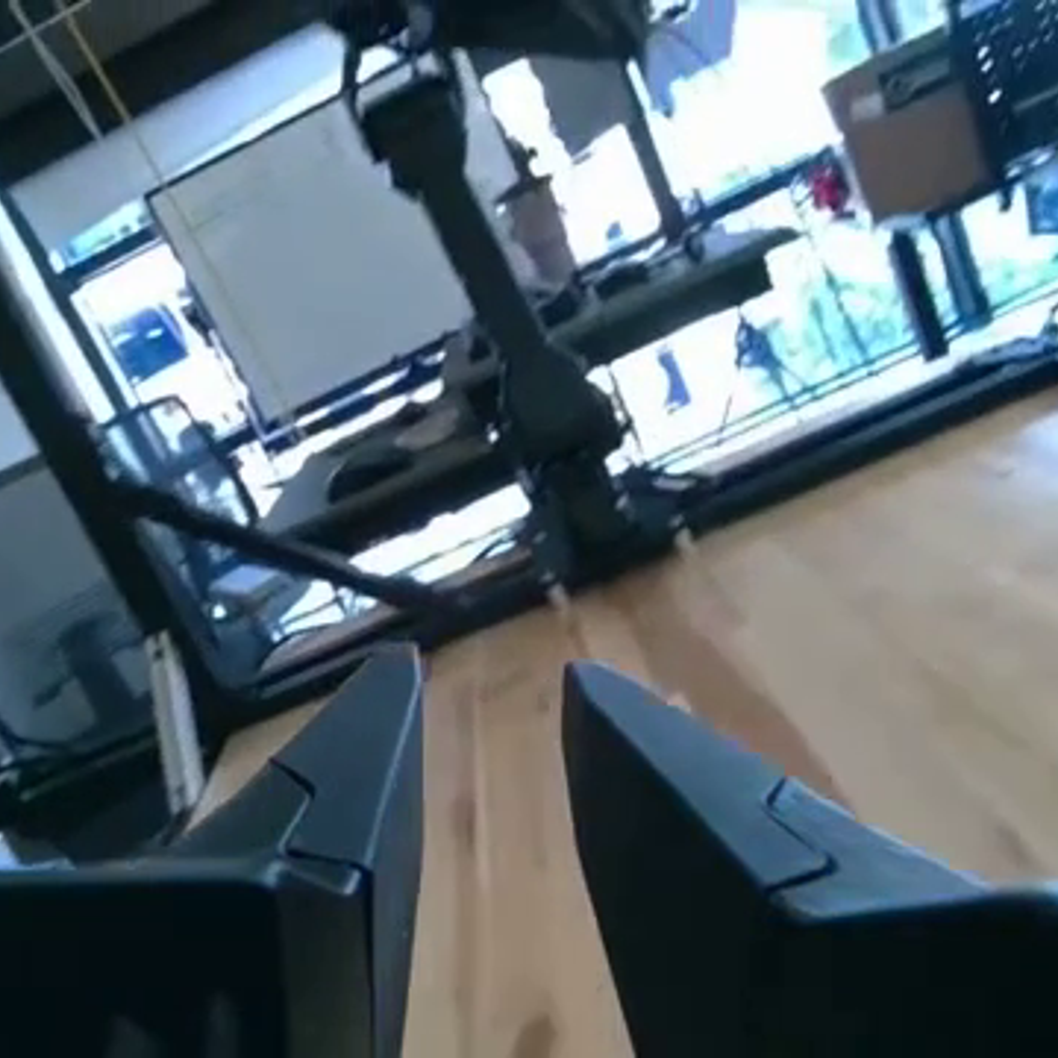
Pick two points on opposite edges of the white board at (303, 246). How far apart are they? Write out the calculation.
True size ≈ 87.2 cm
Endpoints: (251, 145), (368, 369)
Apparent size = sqrt((368 - 251)^2 + (369 - 145)^2) = 253 px
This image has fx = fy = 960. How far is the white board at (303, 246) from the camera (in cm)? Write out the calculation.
Distance = focal length * true size / apparent size = 960 * 87.2 / 253 = 330.9 cm
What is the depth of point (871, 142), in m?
2.242
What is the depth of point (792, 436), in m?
0.827
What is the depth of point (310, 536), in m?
1.198
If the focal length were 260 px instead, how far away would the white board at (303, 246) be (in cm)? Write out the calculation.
Distance = focal length * true size / apparent size = 260 * 87.2 / 253 = 89.6 cm
